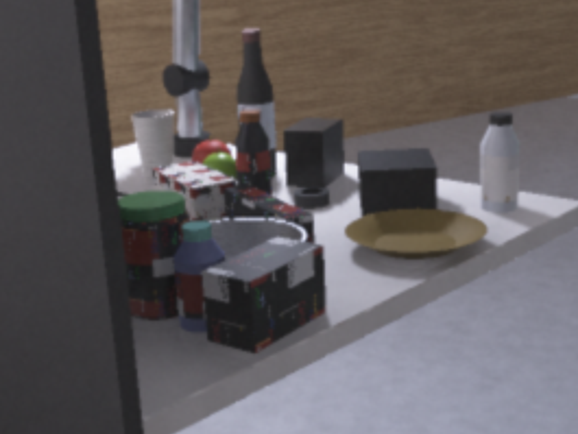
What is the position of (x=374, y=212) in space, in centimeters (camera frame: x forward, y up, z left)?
(138.1, 0.6, -11.6)

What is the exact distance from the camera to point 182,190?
1.425 m

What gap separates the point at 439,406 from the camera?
8.068ft

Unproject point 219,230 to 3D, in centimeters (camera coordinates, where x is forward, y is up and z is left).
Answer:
(125.0, -1.6, 8.8)

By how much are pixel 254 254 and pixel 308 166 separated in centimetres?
53.5

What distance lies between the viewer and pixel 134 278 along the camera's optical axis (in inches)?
41.44

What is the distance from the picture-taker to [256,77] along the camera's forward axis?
63.56 inches

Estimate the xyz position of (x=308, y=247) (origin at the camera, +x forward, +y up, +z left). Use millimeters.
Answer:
(1038, -32, -20)

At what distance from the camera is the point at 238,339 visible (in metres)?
0.979

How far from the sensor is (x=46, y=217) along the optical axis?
2.705 ft

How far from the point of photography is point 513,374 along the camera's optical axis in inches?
102.88

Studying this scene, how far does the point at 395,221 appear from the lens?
1.323 m

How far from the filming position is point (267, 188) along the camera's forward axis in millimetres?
1462

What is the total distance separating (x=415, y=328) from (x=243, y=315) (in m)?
2.017

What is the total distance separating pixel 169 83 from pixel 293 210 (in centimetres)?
59.3
